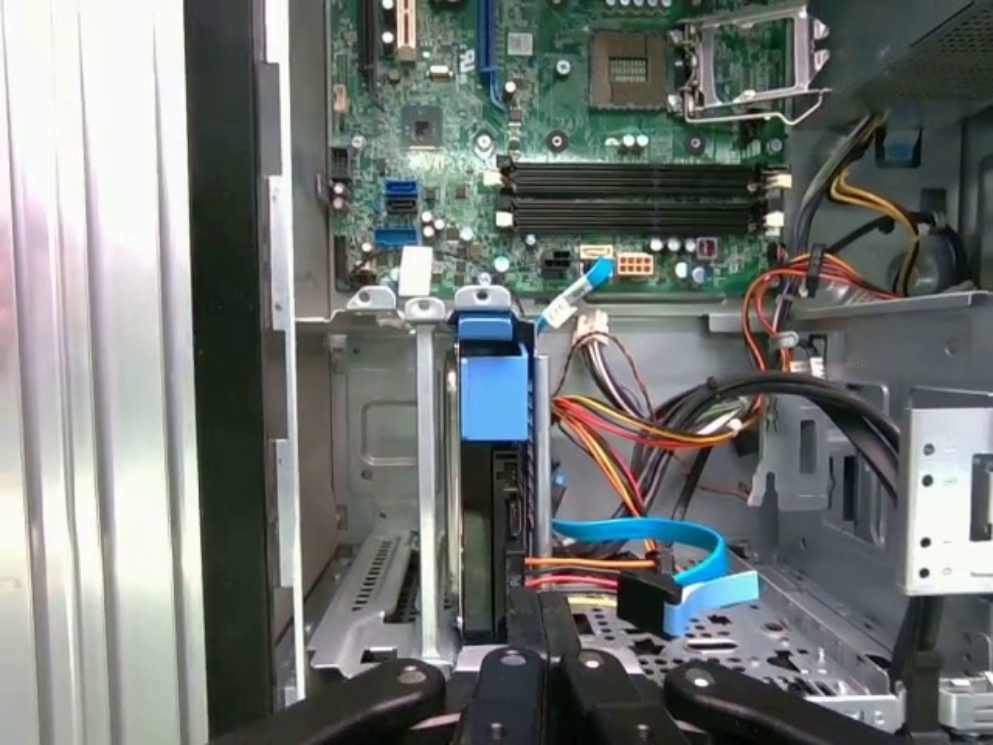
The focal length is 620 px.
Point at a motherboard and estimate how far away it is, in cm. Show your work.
Position in the image: (512, 135)
Edges: (329, 149), (782, 149)
Apparent size = 782 - 329 = 453 px
True size ≈ 24.7 cm
Distance from the camera = focal length · true size / apparent size = 620 · 24.7 / 453 = 33.8 cm
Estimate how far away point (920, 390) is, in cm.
23.8
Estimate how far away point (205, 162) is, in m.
0.171
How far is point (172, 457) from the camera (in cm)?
35.3
